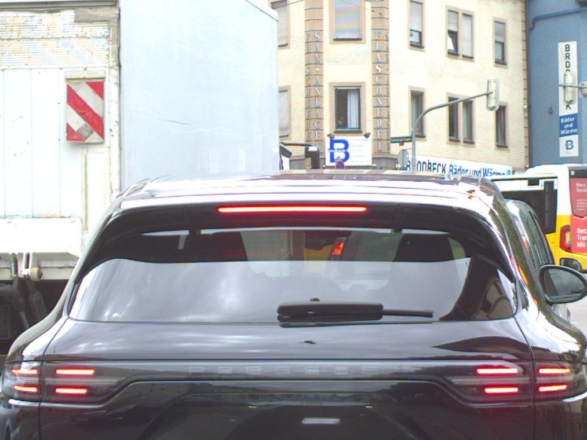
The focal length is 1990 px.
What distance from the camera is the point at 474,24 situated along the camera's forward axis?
7384 cm

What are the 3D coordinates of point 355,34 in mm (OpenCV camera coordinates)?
(2149, -6412, 69152)

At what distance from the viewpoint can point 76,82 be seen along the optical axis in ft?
43.5

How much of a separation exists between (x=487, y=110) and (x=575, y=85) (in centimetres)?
521

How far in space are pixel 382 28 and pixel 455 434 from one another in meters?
64.1

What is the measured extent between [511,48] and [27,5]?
63.9 m

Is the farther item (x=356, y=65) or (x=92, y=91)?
(x=356, y=65)

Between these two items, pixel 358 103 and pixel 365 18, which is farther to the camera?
pixel 358 103

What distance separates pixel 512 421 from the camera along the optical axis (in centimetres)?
553

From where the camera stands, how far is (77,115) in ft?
43.0

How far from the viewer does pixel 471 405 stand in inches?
219

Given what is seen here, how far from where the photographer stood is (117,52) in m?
13.2

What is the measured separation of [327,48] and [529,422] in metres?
63.9

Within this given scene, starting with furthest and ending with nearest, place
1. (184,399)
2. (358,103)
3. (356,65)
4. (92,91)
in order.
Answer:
(358,103), (356,65), (92,91), (184,399)

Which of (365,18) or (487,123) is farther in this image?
(487,123)

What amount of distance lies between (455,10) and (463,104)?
3.42 metres

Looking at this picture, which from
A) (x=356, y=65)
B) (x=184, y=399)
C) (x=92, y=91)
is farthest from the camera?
(x=356, y=65)

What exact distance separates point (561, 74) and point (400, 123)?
11.9m

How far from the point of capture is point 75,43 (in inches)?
522

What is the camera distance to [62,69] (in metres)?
13.3

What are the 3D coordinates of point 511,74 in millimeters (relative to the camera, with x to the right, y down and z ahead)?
(8389, -5568, 76212)

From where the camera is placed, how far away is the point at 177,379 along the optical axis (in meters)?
5.58

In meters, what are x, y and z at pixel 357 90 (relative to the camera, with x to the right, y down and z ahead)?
(2.38, -4.81, 74.37)
